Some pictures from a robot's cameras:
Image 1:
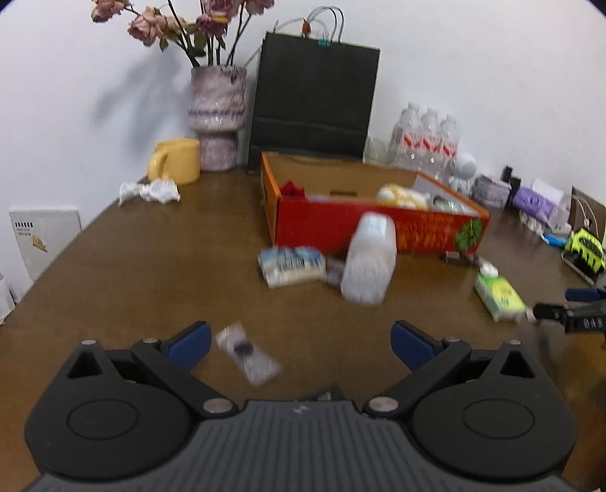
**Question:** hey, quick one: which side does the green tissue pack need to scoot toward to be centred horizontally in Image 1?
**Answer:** left

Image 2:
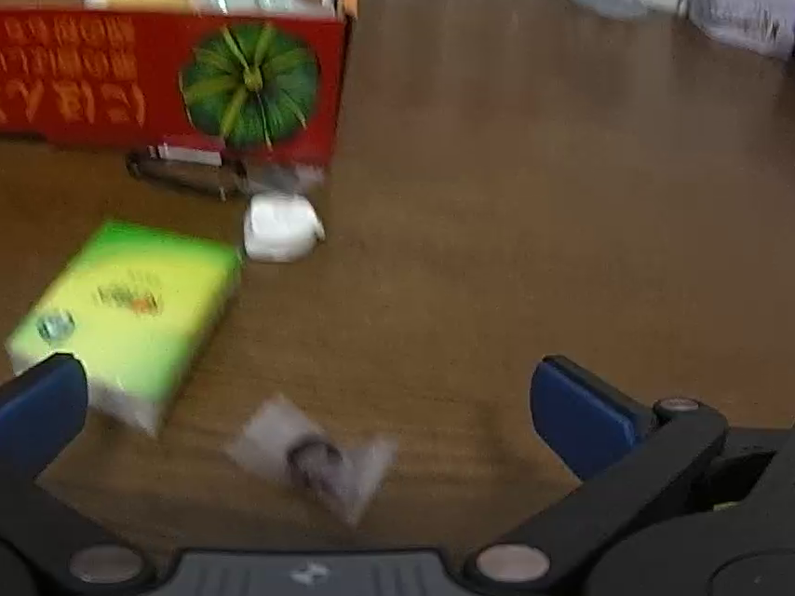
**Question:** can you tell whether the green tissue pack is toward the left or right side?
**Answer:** left

